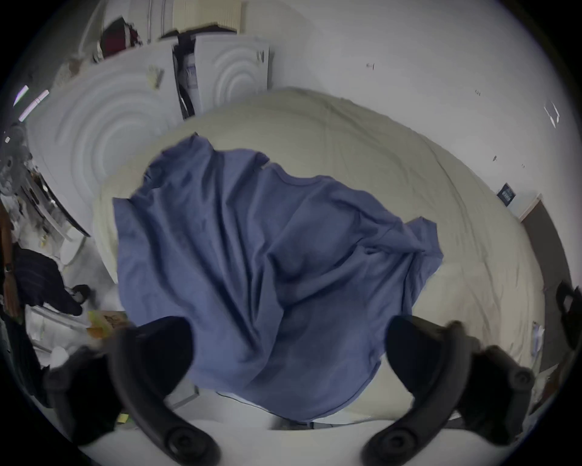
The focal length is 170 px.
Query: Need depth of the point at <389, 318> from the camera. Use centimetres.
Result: 15.8 centimeters
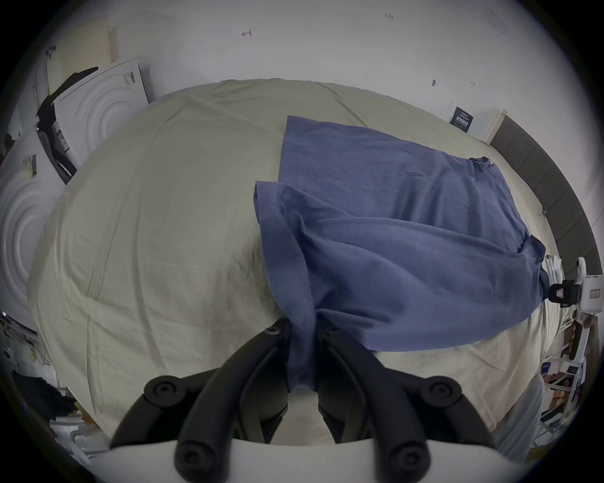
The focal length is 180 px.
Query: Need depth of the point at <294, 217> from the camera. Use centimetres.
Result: 14.8 centimeters
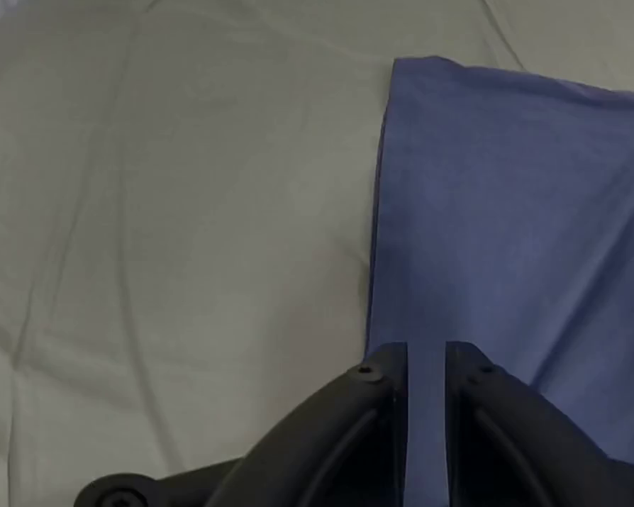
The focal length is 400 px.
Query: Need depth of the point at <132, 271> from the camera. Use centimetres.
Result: 26.5 centimeters
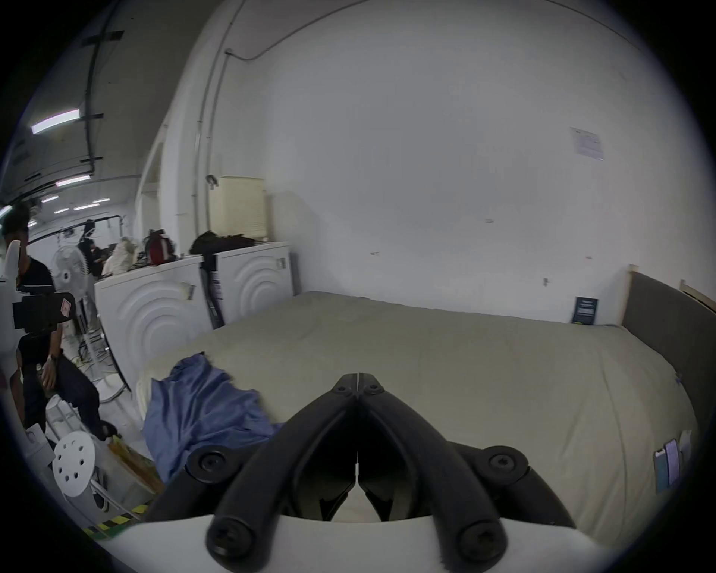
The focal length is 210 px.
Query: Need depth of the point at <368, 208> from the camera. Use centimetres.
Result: 112.2 centimeters
